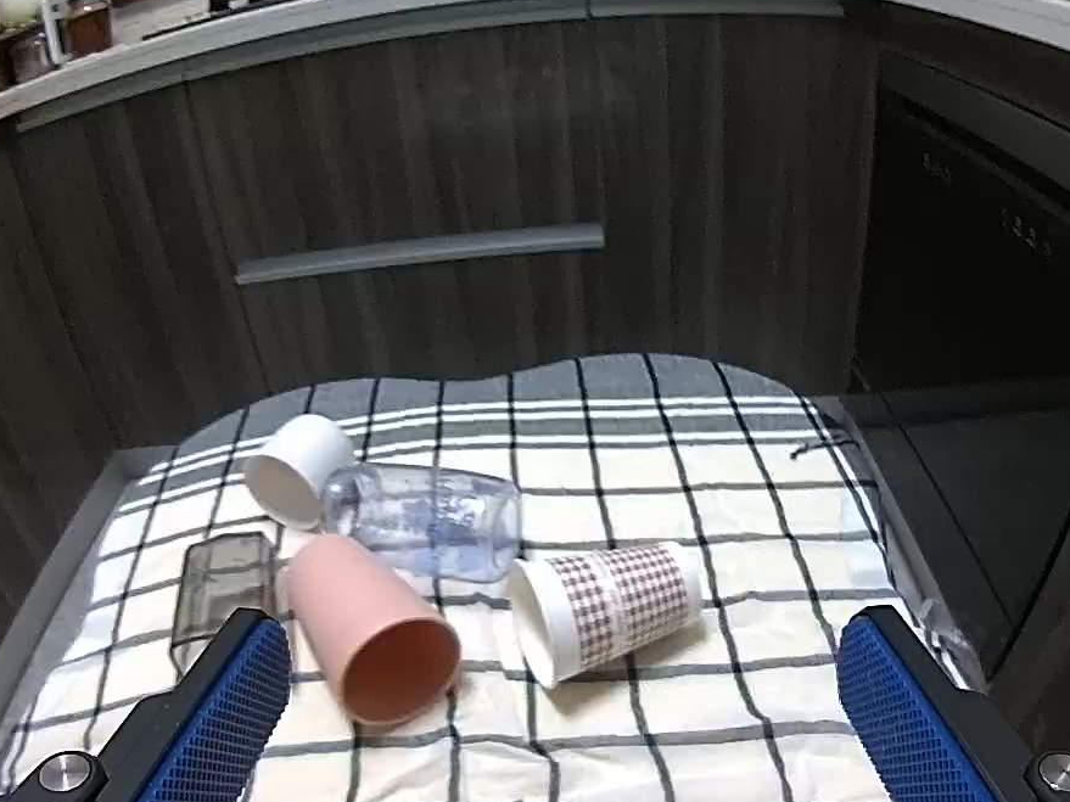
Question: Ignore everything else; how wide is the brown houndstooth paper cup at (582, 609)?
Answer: 2.3 inches.

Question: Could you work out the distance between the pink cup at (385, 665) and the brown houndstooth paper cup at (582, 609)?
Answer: 4.8 inches.

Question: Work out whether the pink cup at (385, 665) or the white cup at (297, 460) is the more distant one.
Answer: The white cup.

